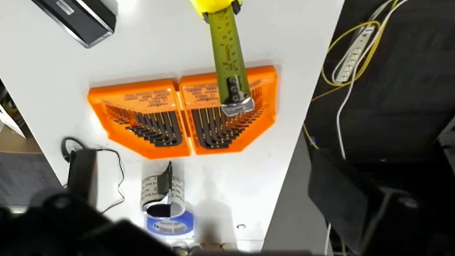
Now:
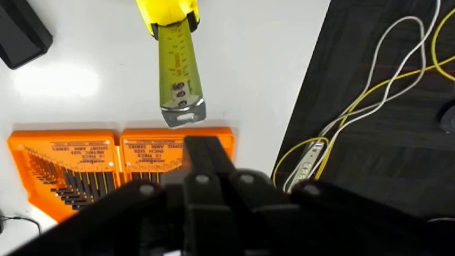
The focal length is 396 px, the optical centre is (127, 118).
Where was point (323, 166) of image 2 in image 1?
[373, 49]
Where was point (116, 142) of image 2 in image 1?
[176, 89]
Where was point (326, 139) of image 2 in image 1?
[378, 22]
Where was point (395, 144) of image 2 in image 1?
[454, 17]
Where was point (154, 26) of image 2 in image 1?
[205, 14]
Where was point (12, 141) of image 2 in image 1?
[91, 97]
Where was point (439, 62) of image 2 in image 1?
out of view
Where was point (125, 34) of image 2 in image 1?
[176, 6]
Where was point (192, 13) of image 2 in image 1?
[235, 0]
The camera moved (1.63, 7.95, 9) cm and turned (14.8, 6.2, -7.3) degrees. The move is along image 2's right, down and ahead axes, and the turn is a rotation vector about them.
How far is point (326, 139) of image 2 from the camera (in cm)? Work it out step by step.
Match in image 1: (378, 22)
Lens distortion: small
Corrected for the turn = (378, 22) rotated by (-14.8, -6.2, 7.3) degrees = (321, 156)
Shift in y = 156 - 139 = 17 px
Pixels from centre = 156 - 118 = 38 px
Depth = (focal length * move down - pixels from centre * move ahead) / shift = (396 * 7.95 - 38 * 9) / 17 = (3148.2 - 342) / 17 = 2806.2 / 17 = 165.1 cm
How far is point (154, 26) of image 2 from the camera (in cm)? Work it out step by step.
Match in image 1: (205, 14)
Lens distortion: small
Corrected for the turn = (205, 14) rotated by (-14.8, -6.2, 7.3) degrees = (165, 127)
Shift in y = 127 - 26 = 101 px
Pixels from centre = 127 - 118 = 9 px
Depth = (focal length * move down - pixels from centre * move ahead) / shift = (396 * 7.95 - 9 * 9) / 101 = (3148.2 - 81) / 101 = 3067.2 / 101 = 30.4 cm
